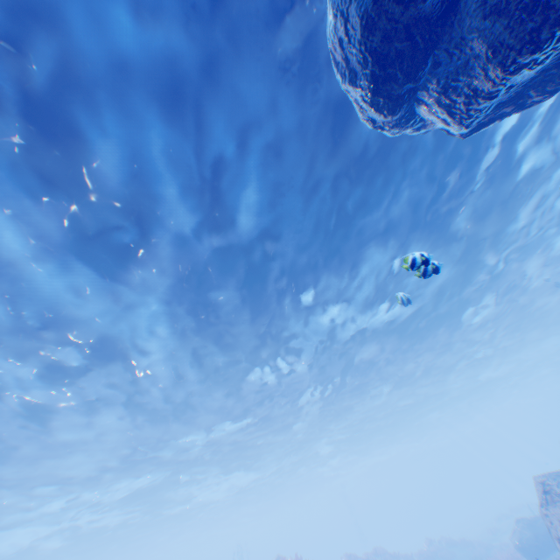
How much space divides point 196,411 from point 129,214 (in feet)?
48.7

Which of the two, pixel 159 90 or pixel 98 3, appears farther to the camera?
pixel 159 90

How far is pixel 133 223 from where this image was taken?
8836 mm

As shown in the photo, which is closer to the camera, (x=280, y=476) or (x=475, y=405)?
(x=280, y=476)

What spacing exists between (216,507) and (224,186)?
49.3 metres

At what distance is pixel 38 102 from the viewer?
6316 mm

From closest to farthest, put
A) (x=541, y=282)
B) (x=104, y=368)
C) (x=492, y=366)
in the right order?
1. (x=104, y=368)
2. (x=541, y=282)
3. (x=492, y=366)

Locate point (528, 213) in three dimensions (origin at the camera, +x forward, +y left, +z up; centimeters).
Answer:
(1490, -1320, 352)

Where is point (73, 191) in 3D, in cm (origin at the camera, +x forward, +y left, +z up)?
(772, 570, 245)

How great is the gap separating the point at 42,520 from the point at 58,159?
31.9m

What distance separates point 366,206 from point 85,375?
1460 cm

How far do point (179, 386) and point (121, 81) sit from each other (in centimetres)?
1445

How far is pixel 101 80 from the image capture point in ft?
20.9

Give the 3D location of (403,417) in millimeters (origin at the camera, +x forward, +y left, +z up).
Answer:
(38312, -16941, -18857)

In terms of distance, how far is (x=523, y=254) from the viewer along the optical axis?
17.7 metres

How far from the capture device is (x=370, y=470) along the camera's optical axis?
63.7m

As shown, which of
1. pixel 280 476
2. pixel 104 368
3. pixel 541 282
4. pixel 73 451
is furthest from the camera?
pixel 280 476

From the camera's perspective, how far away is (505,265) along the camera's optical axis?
1795cm

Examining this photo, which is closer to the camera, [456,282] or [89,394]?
[89,394]

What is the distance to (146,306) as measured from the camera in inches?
444

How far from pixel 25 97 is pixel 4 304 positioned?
22.3 feet

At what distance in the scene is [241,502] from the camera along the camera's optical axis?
44.0m

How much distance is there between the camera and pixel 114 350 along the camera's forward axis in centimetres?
1243
